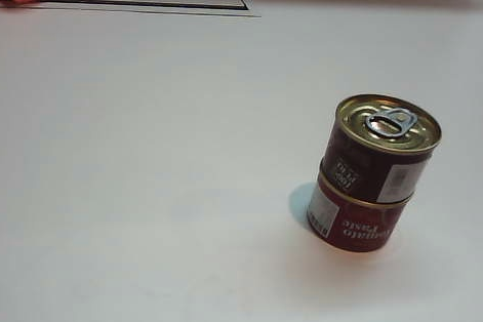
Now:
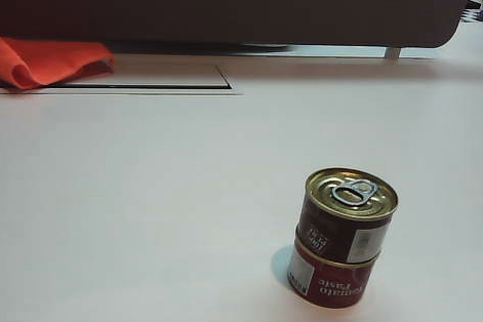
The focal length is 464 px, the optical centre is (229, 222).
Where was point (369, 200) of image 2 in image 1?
[408, 132]
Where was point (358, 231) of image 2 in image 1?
[394, 166]
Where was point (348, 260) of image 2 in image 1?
[378, 200]
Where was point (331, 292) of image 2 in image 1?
[356, 235]
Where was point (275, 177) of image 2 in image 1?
[295, 109]
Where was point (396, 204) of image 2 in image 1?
[439, 138]
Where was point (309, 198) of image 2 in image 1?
[339, 127]
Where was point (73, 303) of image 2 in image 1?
[74, 236]
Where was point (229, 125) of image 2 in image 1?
[245, 50]
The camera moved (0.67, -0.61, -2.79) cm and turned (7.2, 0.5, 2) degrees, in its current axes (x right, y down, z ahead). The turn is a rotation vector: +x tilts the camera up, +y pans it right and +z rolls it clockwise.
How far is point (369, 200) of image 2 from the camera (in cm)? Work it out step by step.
Match in image 1: (408, 132)
Lens distortion: small
Corrected for the turn = (408, 132) rotated by (-7.2, -0.5, -2) degrees = (398, 186)
Shift in x = 398 - 369 = 29 px
Pixels from centre = 398 - 229 = 169 px
Depth = (focal length × move right - pixels from centre × move ahead) / shift = (464 × 0.67 - 169 × (-2.79)) / 29 = (310.88 - (-471.51)) / 29 = 782.39 / 29 = 27.0 cm
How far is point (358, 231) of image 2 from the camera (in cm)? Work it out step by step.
Match in image 1: (394, 166)
Lens distortion: small
Corrected for the turn = (394, 166) rotated by (-7.2, -0.5, -2) degrees = (387, 219)
Shift in x = 387 - 358 = 29 px
Pixels from centre = 387 - 229 = 158 px
Depth = (focal length × move right - pixels from centre × move ahead) / shift = (464 × 0.67 - 158 × (-2.79)) / 29 = (310.88 - (-440.82)) / 29 = 751.7 / 29 = 25.9 cm
